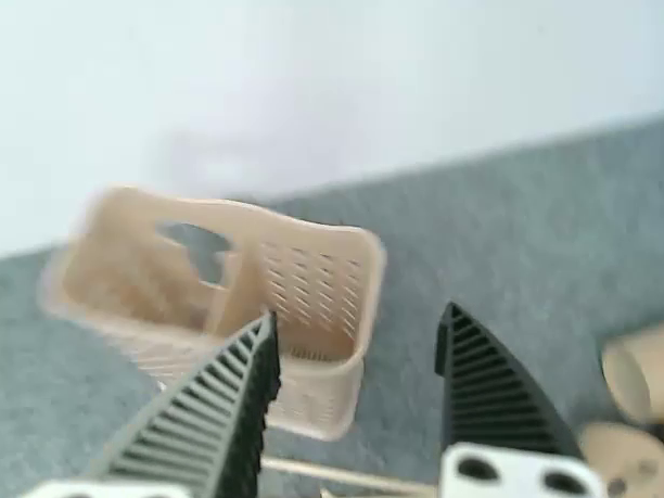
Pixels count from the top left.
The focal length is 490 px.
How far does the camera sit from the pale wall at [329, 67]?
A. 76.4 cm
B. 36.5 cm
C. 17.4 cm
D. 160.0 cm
B
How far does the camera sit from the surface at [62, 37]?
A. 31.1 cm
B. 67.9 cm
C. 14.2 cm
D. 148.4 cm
A
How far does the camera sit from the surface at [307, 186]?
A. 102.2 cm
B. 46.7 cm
B
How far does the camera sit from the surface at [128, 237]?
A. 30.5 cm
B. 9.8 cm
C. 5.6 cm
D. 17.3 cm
A
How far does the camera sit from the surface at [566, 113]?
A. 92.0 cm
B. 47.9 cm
B
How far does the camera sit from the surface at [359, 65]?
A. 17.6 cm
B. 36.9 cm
B
